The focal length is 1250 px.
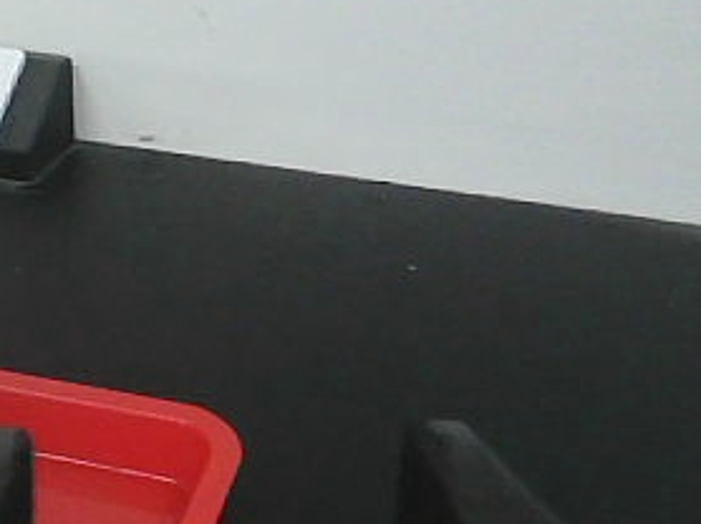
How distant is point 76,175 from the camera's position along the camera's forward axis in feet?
2.96

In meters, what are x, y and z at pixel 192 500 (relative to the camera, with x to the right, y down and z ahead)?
(-0.068, 0.103, 0.542)

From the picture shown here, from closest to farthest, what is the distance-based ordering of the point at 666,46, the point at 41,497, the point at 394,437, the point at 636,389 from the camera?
the point at 41,497 → the point at 394,437 → the point at 636,389 → the point at 666,46

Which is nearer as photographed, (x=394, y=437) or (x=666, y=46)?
(x=394, y=437)

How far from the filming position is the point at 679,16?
2.774 ft

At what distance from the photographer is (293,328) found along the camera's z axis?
2.407ft

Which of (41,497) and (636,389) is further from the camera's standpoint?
(636,389)

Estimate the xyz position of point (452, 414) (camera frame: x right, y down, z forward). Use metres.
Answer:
(0.053, 0.081, 0.675)

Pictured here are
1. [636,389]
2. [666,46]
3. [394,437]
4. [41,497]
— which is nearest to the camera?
[41,497]

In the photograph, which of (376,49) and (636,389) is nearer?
(636,389)

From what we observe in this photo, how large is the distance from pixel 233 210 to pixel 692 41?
32.6 centimetres

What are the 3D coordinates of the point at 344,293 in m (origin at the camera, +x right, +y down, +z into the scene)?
(-0.004, 0.020, 0.778)

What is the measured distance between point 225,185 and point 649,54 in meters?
0.30

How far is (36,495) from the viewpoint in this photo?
0.58 m

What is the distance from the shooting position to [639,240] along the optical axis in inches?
34.62

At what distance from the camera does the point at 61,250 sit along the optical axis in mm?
795

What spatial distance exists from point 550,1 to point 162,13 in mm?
276

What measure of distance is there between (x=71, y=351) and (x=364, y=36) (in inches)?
13.02

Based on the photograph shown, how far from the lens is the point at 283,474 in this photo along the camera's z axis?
61.3cm

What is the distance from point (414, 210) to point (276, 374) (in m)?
0.24

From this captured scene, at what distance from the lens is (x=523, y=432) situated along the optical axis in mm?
664

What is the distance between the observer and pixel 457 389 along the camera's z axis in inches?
27.32

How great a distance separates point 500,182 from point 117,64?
11.76 inches
